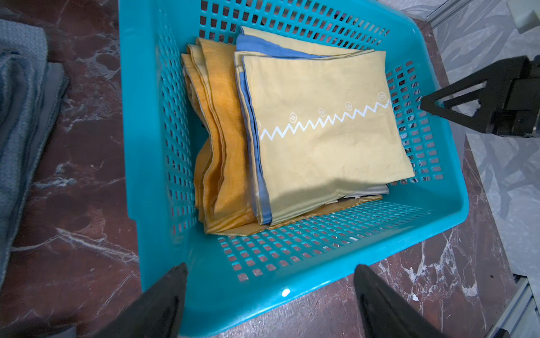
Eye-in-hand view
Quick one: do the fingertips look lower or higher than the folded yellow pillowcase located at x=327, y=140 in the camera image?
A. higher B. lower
B.

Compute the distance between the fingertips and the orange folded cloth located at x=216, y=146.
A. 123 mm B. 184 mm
A.

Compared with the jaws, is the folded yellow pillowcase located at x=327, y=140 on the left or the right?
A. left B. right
B.

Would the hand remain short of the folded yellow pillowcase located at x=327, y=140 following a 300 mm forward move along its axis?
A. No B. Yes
A.

